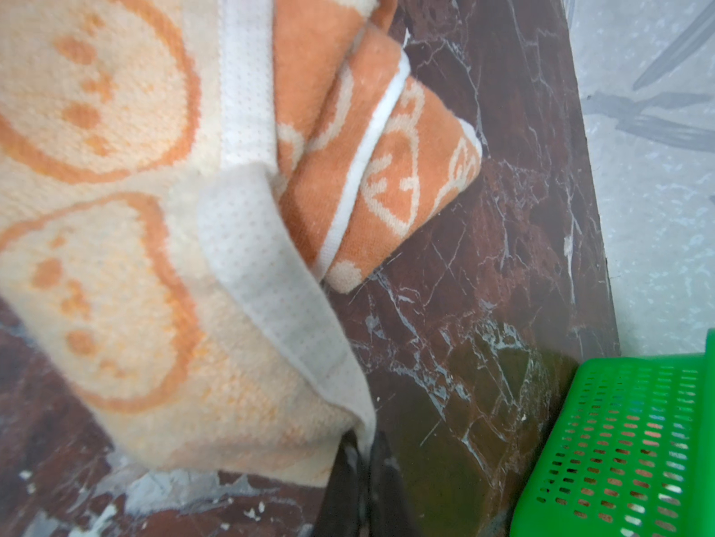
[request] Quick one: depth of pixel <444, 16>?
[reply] It's roughly 8.2 inches from the lens.
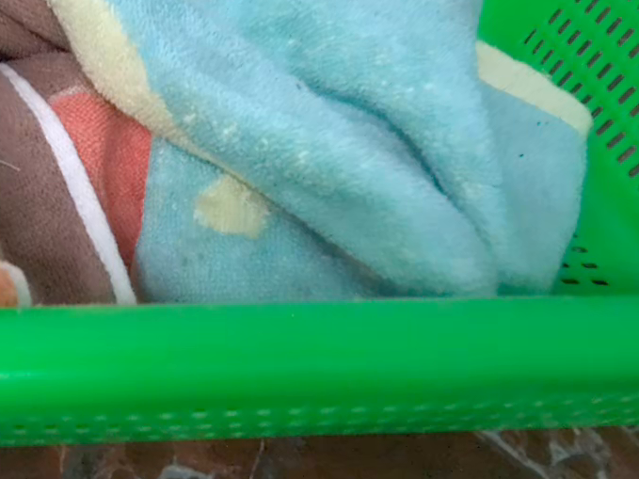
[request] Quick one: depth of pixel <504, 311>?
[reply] It's roughly 4.6 inches from the lens.
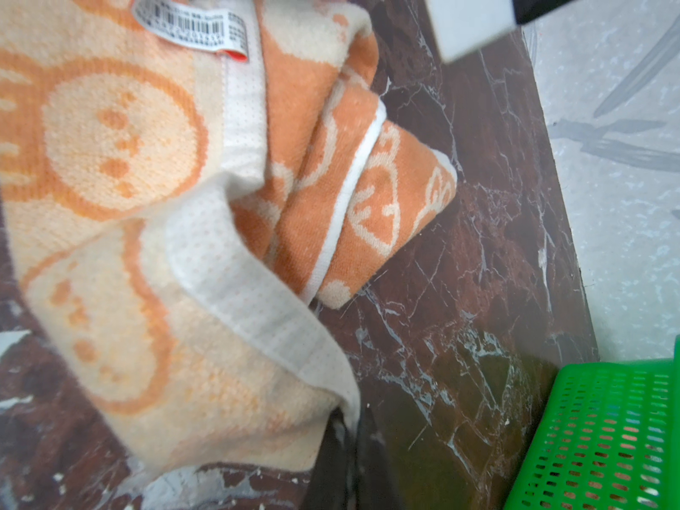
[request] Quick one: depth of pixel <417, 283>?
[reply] It's roughly 7.6 inches from the lens.
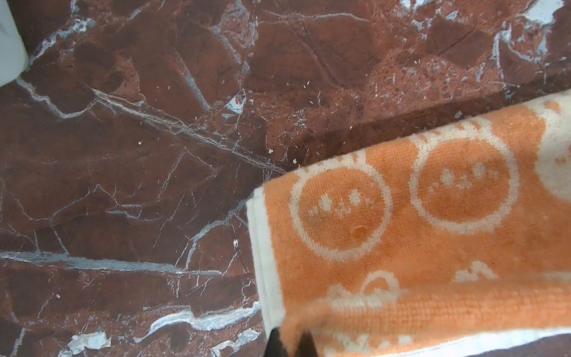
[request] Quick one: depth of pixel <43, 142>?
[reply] It's roughly 7.4 inches from the lens.
